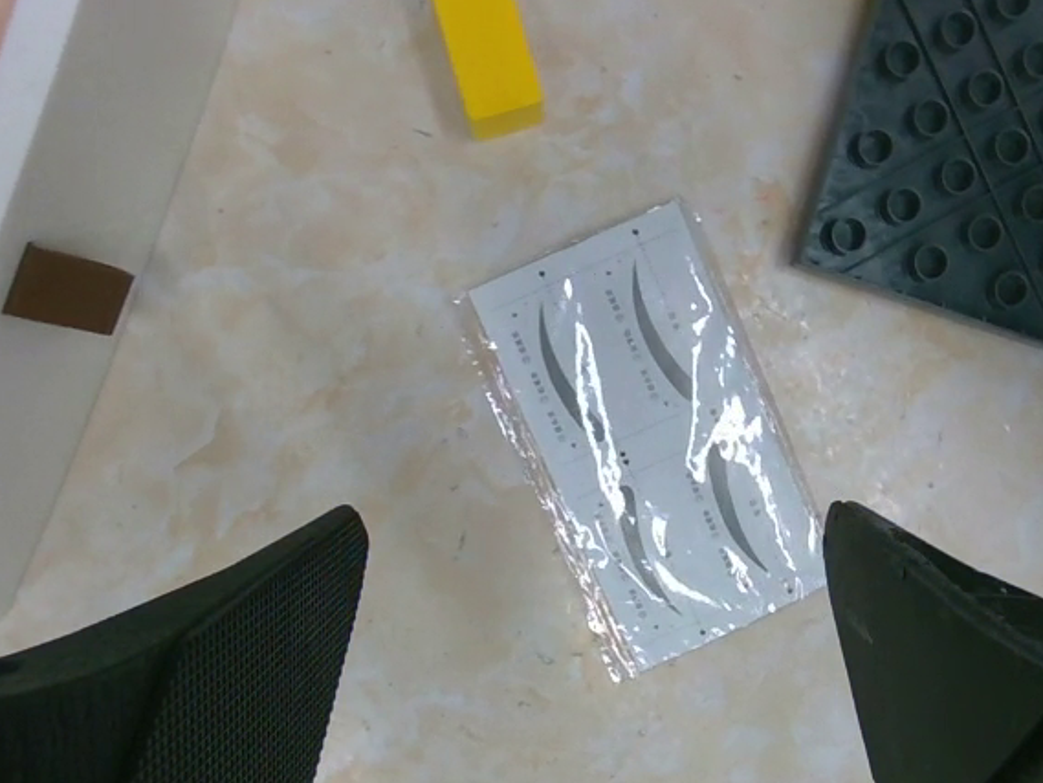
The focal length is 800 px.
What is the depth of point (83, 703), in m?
0.067
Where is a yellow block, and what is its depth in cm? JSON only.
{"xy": [464, 15], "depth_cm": 24.8}
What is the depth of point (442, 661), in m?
0.287
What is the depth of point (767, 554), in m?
0.293
